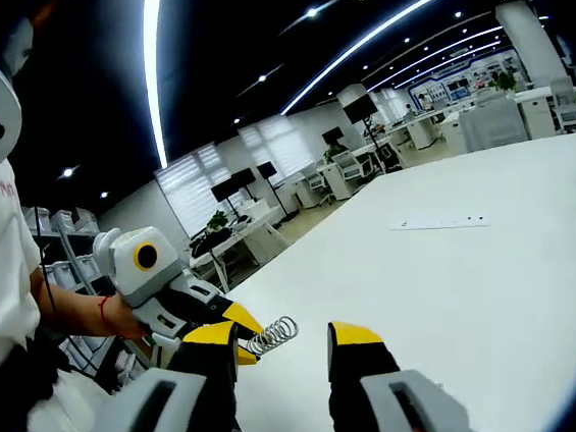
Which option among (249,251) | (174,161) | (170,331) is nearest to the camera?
(170,331)

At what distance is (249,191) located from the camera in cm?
493.1

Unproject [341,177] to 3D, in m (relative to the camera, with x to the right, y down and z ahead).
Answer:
(0.983, -0.712, 3.865)

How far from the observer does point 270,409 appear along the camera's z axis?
22.6cm

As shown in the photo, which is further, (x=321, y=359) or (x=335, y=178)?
(x=335, y=178)

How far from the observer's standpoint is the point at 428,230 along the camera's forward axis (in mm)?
445

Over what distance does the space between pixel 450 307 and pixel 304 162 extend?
18.307 feet

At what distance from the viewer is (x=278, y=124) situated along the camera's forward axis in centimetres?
542.3

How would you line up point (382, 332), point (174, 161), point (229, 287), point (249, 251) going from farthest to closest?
point (174, 161) → point (249, 251) → point (229, 287) → point (382, 332)

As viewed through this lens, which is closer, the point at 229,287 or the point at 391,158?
the point at 229,287

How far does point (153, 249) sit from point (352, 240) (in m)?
0.573

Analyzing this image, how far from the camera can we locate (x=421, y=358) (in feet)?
0.631

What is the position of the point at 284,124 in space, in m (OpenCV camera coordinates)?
(-0.075, -2.488, 5.490)

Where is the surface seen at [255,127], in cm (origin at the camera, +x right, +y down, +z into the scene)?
(-82.7, -227.5, 516.5)

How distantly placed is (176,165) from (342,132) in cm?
444.3

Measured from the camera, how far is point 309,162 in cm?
564.7

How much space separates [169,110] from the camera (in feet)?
9.327

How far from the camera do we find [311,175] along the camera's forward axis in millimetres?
4521

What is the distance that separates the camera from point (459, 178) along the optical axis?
1.853 feet

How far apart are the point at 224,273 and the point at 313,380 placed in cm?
210.5

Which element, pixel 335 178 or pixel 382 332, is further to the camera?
pixel 335 178

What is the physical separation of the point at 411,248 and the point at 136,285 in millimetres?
506

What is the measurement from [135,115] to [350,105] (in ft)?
11.375
